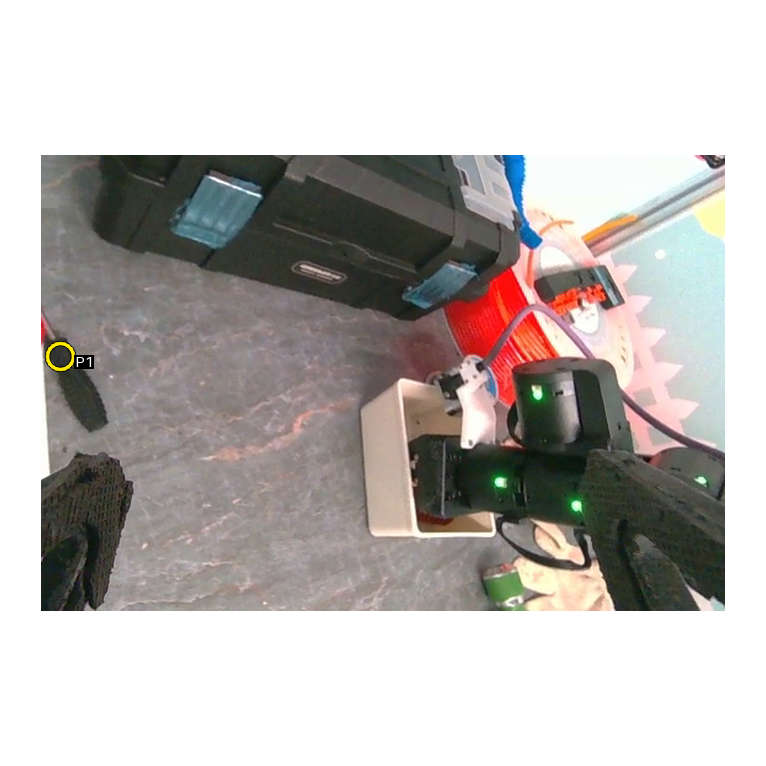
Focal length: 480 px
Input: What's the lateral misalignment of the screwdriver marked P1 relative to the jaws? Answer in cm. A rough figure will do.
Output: 23 cm to the left
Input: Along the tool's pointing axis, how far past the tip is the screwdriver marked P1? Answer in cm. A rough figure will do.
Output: 24 cm
